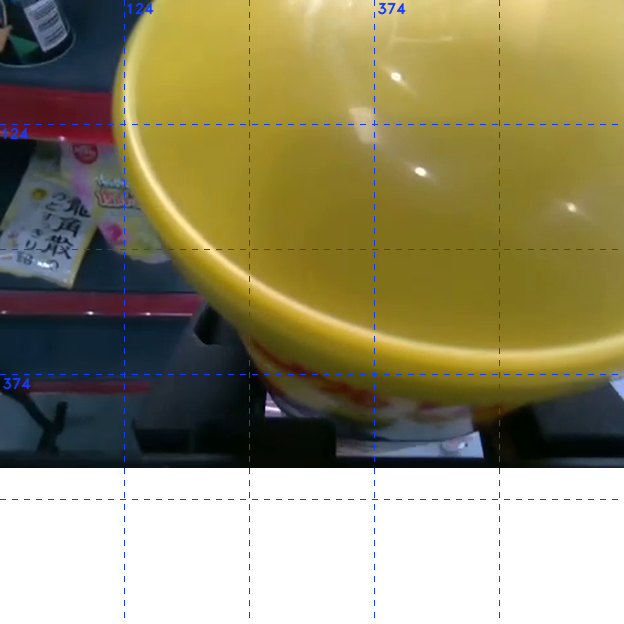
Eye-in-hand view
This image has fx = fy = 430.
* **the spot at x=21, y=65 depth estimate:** 322 mm
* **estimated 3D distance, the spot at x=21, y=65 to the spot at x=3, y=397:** 1037 mm
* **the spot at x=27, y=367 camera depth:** 990 mm
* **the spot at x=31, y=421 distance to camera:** 1037 mm
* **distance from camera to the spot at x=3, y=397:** 1046 mm
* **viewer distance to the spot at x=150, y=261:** 709 mm
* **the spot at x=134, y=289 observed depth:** 691 mm
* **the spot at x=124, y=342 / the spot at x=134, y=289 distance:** 419 mm
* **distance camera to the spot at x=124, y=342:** 1034 mm
